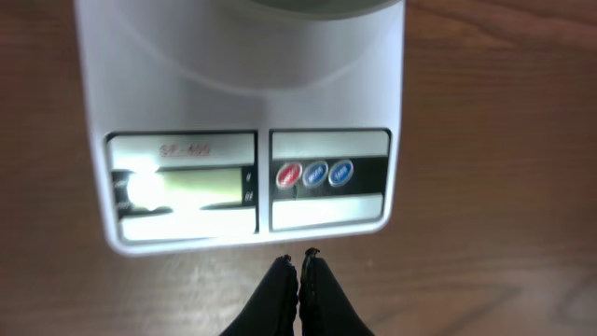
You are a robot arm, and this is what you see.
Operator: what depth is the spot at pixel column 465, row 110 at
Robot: It's about 20.2 centimeters away.
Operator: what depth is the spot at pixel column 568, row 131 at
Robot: It's about 22.8 centimeters away.
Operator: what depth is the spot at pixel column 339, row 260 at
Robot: It's about 19.4 centimeters away.
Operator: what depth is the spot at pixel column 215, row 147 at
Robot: It's about 14.5 centimeters away.
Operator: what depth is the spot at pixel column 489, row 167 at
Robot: It's about 21.4 centimeters away.
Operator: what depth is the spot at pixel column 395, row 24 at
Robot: It's about 15.8 centimeters away.
